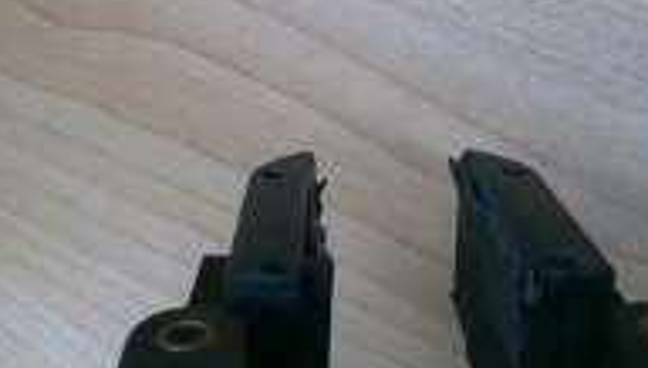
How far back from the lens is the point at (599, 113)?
5.2 in, roughly.
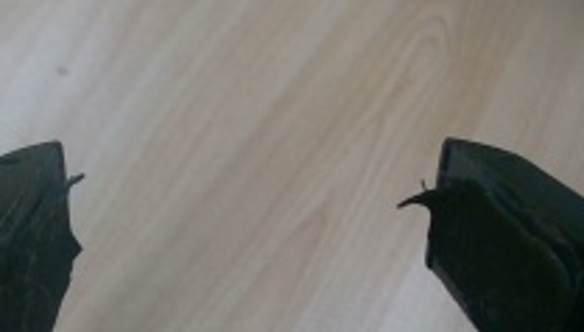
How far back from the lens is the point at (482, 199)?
3.8 in, roughly.
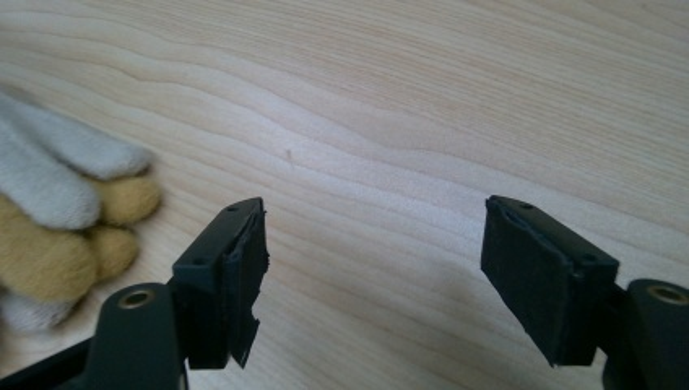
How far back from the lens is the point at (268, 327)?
4.8 in, roughly.
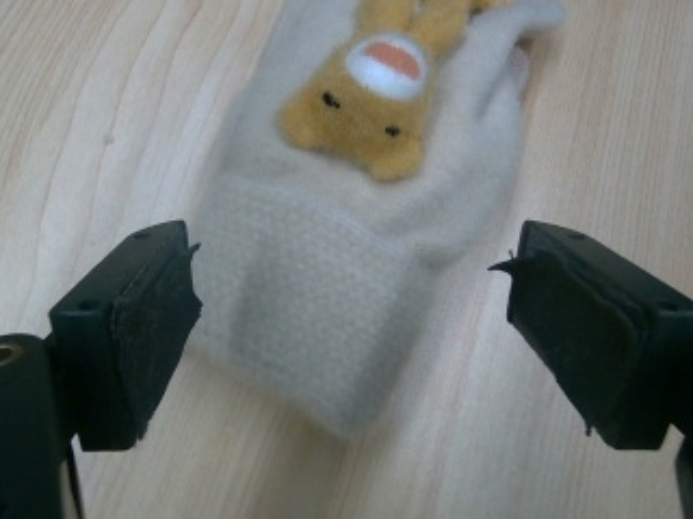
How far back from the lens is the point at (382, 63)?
4.9 in, roughly.
